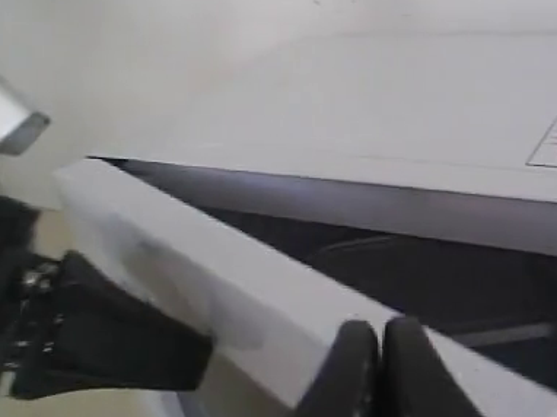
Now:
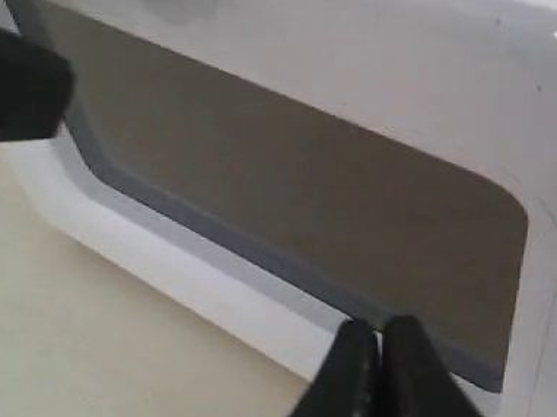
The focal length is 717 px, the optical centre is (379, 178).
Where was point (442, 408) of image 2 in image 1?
on the gripper
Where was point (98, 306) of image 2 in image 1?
out of view
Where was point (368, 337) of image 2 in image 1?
on the gripper
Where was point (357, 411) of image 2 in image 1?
on the gripper
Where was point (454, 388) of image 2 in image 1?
on the gripper
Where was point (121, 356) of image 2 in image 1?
out of view
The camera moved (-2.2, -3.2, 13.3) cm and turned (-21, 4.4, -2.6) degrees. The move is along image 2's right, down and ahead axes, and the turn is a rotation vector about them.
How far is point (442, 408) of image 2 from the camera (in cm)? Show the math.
Same point in image 1: it moves with the camera, so can't triangulate
Depth by eye ≈ 8.7 cm
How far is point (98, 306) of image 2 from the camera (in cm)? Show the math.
Same point in image 1: out of view, so can't triangulate
Depth by eye ≈ 41.1 cm
